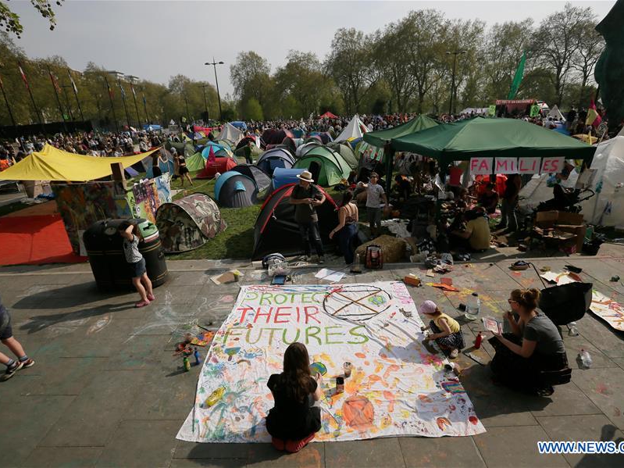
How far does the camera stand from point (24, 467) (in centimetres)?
344

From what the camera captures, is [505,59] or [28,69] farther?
[505,59]

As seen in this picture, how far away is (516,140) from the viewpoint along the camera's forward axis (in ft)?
26.7

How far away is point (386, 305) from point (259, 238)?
379cm

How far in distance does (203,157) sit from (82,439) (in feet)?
61.4

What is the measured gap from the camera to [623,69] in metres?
27.0

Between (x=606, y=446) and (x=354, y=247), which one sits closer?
(x=606, y=446)

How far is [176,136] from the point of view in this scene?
36.5 m

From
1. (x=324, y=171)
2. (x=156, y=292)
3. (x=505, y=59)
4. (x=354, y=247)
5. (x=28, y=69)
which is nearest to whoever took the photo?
(x=156, y=292)

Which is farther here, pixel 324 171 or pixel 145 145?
pixel 145 145

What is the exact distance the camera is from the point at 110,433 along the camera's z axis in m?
3.78

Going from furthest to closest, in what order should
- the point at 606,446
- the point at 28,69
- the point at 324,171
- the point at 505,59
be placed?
the point at 505,59, the point at 28,69, the point at 324,171, the point at 606,446

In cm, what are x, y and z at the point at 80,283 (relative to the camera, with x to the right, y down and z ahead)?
(-531, 113, 756)

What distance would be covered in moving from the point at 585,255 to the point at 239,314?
8.10 meters

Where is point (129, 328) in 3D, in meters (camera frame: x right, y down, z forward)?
(-3.18, 1.64, 5.73)

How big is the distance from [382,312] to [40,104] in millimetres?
64351

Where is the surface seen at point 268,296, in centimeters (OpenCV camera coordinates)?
(-87, 123, 652)

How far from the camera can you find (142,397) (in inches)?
168

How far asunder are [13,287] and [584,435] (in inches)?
416

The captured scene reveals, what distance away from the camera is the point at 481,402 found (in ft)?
13.1

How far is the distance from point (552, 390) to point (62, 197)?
1145 cm

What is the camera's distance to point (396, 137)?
40.7ft

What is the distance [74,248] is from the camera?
9.49m
